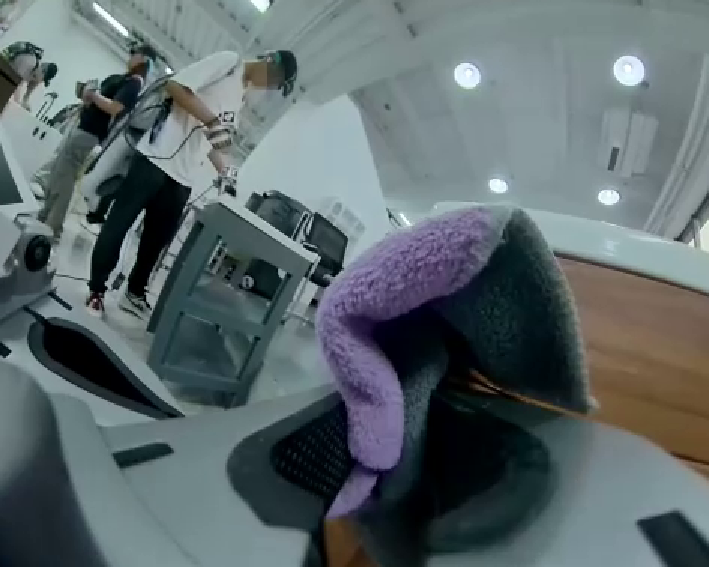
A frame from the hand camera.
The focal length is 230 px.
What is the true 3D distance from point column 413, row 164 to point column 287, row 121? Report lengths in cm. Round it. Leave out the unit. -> 339
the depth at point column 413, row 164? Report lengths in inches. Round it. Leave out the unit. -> 195
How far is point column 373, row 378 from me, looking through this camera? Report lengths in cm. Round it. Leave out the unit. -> 7
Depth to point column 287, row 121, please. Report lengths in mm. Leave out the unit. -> 2636
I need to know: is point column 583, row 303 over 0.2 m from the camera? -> No
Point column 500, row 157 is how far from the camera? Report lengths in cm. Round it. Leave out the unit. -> 365
